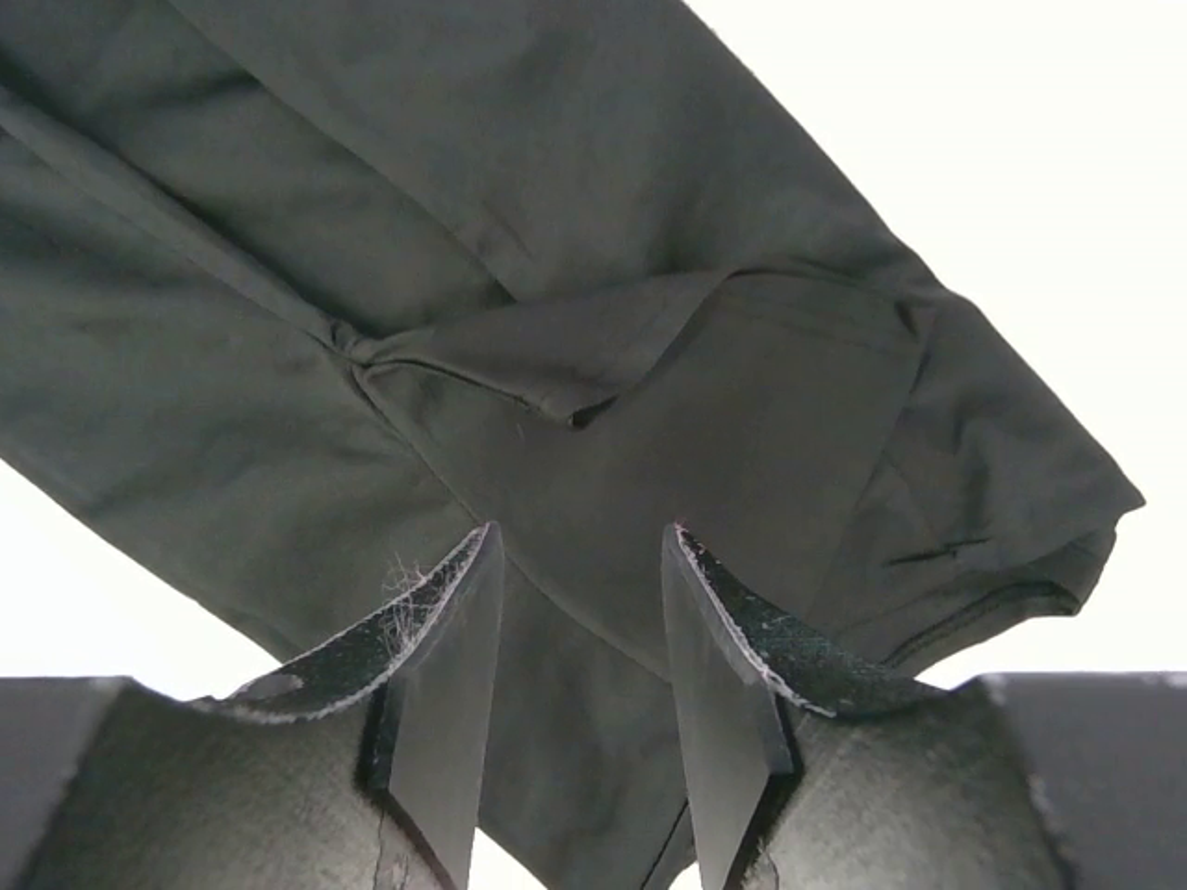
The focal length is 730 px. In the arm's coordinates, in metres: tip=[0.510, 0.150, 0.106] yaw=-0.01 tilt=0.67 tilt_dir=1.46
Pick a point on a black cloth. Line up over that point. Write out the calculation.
Black cloth: pixel (373, 279)
Going straight down, the gripper lands at: (559, 456)
Error right in the image ≈ -0.056 m
Error up in the image ≈ 0.056 m
Image right, in the arm's axes = (cos(yaw), sin(yaw)) = (cos(-0.01), sin(-0.01)) = (1.000, -0.010)
Image up, in the arm's axes = (-sin(yaw), cos(yaw)) = (0.010, 1.000)
Move = error right · image right + error up · image up = -0.056 · (1.000, -0.010) + 0.056 · (0.010, 1.000) = (-0.055, 0.057) m
New position = tip + move = (0.510, 0.150) + (-0.055, 0.057) = (0.455, 0.207) m
Distance to move = √((-0.055)² + 0.057²) = 0.079 m
Lined up before the move (within 0.02 m)? 0.079 ≥ 0.02, so no
